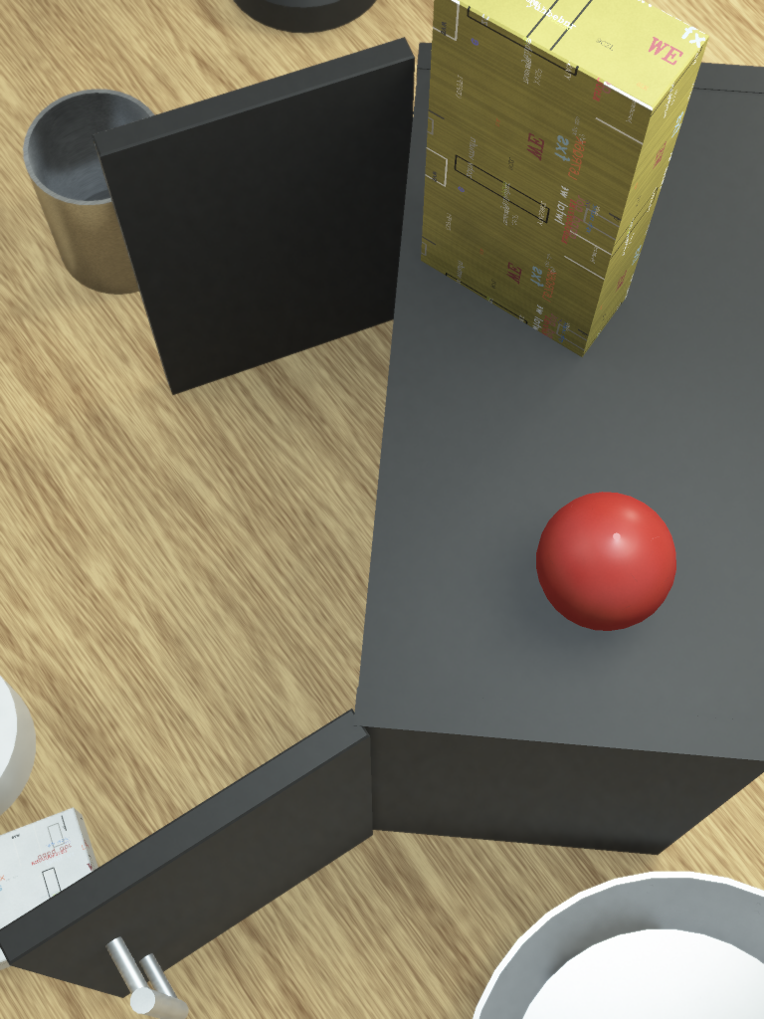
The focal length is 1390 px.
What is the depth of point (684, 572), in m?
0.599
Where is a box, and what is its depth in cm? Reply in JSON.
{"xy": [551, 150], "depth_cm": 52.6}
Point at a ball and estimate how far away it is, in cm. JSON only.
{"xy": [606, 561], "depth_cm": 54.3}
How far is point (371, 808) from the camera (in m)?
0.729
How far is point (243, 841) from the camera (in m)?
0.603
